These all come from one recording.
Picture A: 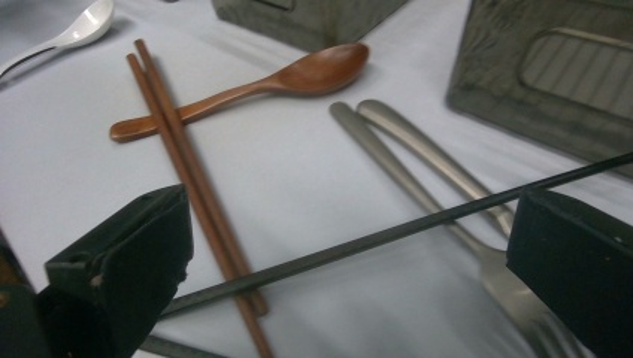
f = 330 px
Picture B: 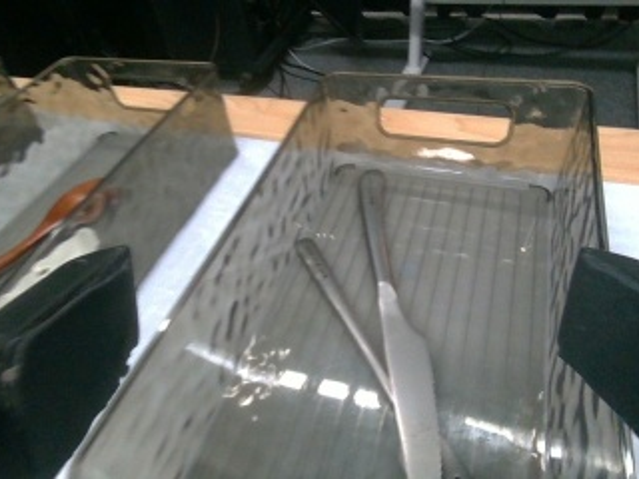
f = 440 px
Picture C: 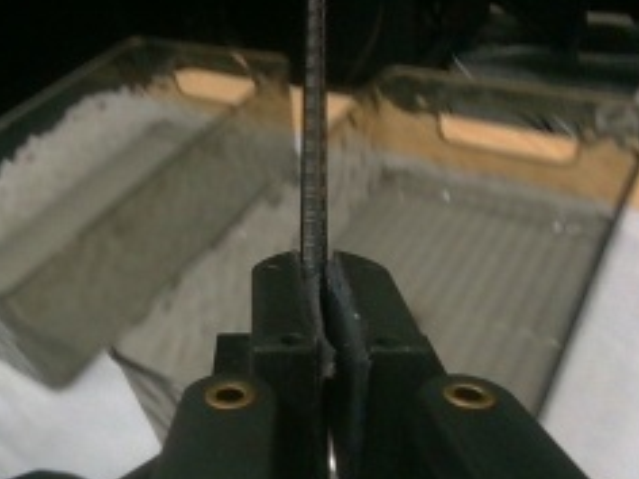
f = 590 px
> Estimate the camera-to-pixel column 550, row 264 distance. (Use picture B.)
Approximately 252 millimetres.
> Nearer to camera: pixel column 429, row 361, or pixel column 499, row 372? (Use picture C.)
Pixel column 429, row 361.
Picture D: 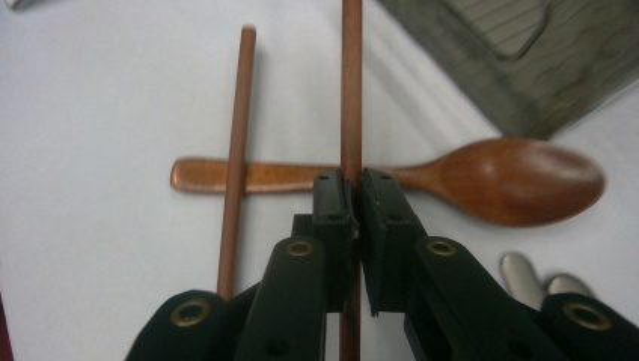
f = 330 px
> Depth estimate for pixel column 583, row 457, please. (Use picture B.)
Approximately 146 millimetres.
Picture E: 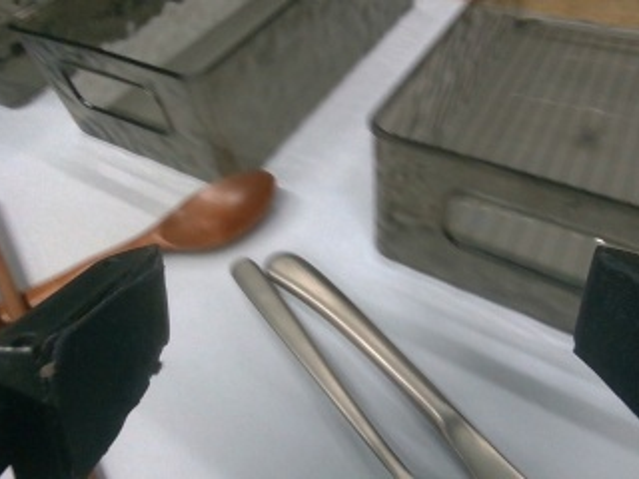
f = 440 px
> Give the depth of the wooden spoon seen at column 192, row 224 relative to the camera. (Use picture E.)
Approximately 226 millimetres.
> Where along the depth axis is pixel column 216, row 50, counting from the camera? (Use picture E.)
Approximately 358 millimetres.
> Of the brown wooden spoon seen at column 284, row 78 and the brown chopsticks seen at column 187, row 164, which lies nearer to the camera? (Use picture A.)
The brown chopsticks.
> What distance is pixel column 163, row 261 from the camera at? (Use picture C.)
Approximately 350 millimetres.
